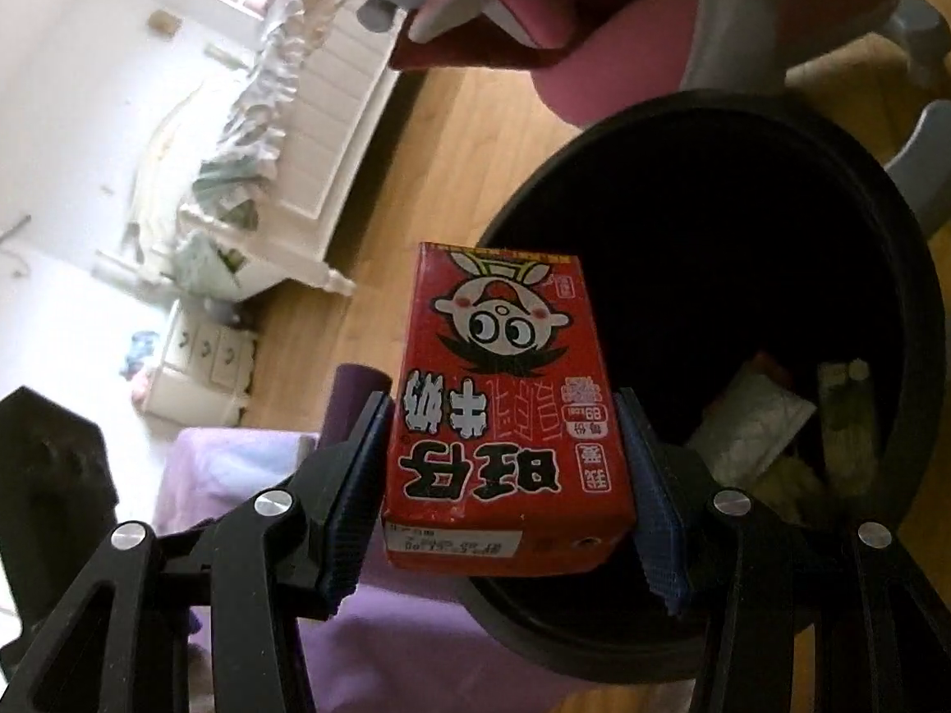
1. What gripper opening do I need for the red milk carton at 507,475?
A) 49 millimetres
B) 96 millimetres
A
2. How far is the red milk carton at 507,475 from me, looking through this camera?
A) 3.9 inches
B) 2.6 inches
A
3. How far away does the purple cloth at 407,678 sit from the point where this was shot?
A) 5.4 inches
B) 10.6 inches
B
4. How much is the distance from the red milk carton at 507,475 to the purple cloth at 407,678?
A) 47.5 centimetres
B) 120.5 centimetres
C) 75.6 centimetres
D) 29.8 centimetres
D
